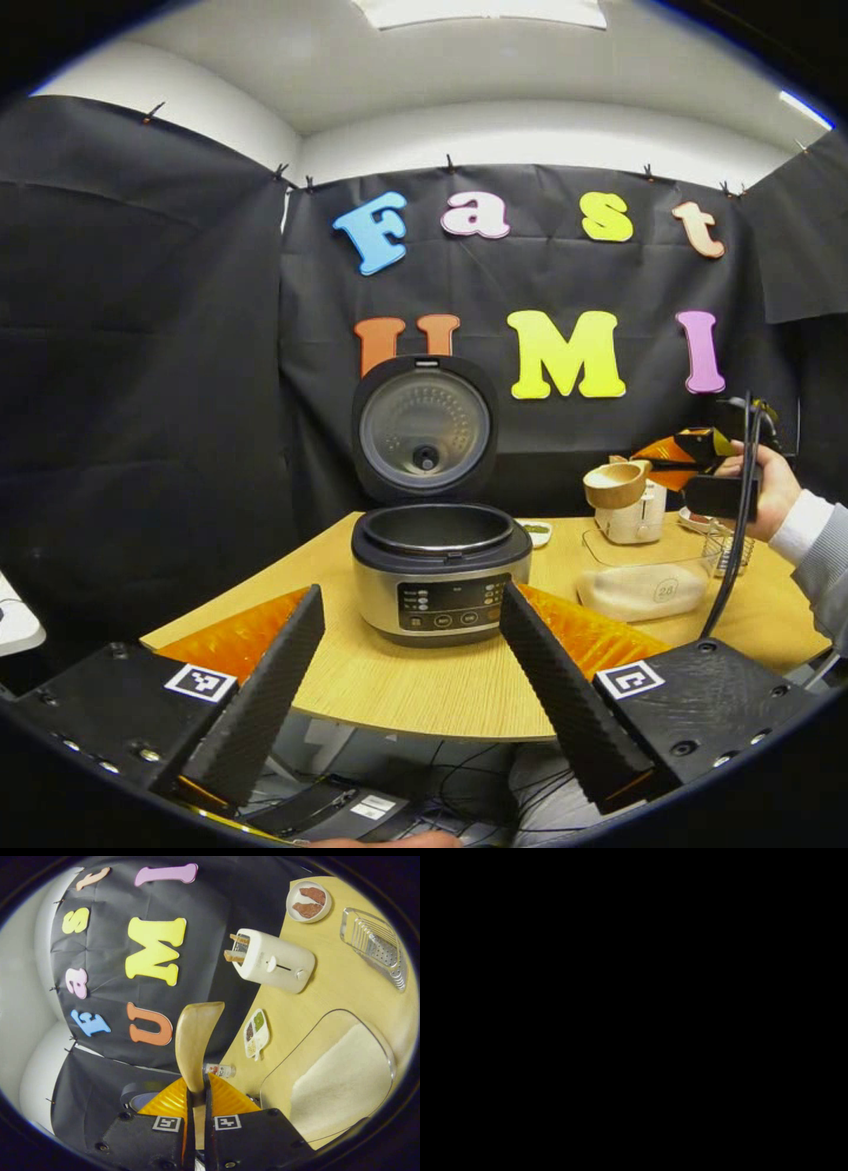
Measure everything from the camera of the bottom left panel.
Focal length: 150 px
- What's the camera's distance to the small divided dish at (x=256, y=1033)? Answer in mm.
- approx. 542 mm
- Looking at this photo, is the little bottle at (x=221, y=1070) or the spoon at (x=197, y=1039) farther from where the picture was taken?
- the little bottle
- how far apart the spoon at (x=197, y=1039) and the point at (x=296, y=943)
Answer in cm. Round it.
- approx. 50 cm
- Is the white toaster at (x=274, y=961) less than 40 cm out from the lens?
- yep
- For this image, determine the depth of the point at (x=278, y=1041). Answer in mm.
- approx. 422 mm
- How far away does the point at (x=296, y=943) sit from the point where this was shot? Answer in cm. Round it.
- approx. 38 cm
